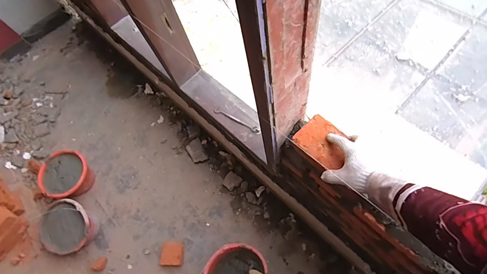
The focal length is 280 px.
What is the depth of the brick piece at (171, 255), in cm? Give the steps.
Opposite edges: (171, 241), (171, 266)
Actual size ≈ 11.6 cm
Size in the image = 266 − 241 = 25 px
Distance from the camera = focal length × actual size ÷ size in the image = 280 × 11.6 ÷ 25 = 129.9 cm
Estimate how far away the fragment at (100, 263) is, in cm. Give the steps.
Opposite edges: (93, 270), (107, 258)
Actual size ≈ 8.5 cm
Size in the image = √((107 − 93)² + (270 − 258)²) = 18 px
Distance from the camera = focal length × actual size ÷ size in the image = 280 × 8.5 ÷ 18 = 132.2 cm
